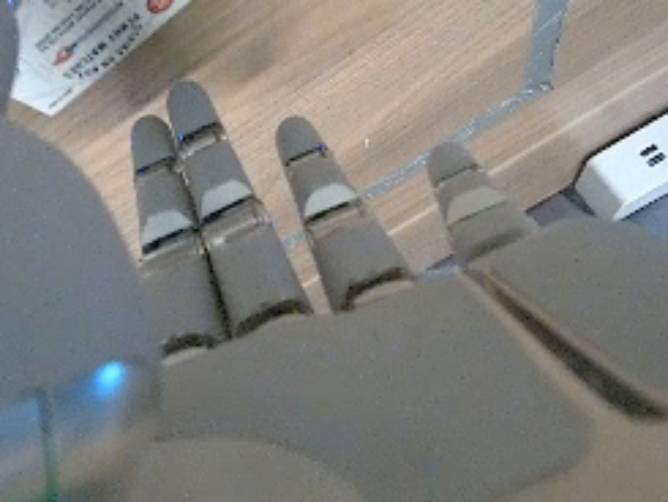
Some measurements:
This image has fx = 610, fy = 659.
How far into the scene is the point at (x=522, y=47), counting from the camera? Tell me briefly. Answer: 0.326 m, roughly.
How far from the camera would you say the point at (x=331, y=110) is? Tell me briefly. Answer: Depth: 0.276 m.
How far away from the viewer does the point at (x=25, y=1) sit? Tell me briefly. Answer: I'd say 0.128 m.
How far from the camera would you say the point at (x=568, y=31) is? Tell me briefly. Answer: It's 0.337 m away.
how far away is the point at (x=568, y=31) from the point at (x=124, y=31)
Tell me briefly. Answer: Looks like 0.258 m.
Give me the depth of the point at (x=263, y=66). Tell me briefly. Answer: 0.221 m or so.
